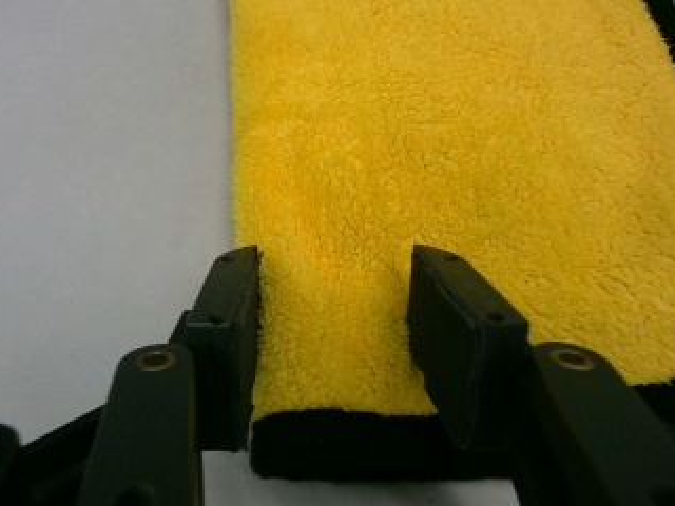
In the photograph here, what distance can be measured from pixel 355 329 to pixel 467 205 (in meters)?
0.043

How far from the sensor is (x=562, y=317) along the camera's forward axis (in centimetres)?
9.8

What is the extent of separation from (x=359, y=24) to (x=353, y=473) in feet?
0.456

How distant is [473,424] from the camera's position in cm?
7.1

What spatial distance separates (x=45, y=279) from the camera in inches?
4.64

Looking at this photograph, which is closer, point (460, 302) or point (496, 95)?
point (460, 302)

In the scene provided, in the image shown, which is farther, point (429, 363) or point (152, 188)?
point (152, 188)

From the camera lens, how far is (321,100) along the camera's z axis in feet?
0.460

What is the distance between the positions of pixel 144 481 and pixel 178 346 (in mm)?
25

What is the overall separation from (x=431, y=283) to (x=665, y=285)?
64mm

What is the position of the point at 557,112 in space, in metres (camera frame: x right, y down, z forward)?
(0.066, -0.043, 0.145)

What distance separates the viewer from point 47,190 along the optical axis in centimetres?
13.1

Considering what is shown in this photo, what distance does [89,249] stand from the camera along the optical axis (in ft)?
0.404

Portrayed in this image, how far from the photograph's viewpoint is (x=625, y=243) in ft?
0.404

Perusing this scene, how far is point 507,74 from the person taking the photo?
0.495 ft

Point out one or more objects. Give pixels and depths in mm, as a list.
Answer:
- cloth (486,159): 135 mm

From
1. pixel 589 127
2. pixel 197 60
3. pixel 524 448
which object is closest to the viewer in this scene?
pixel 524 448

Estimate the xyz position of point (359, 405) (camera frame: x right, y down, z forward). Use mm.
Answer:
(4, 29, 87)
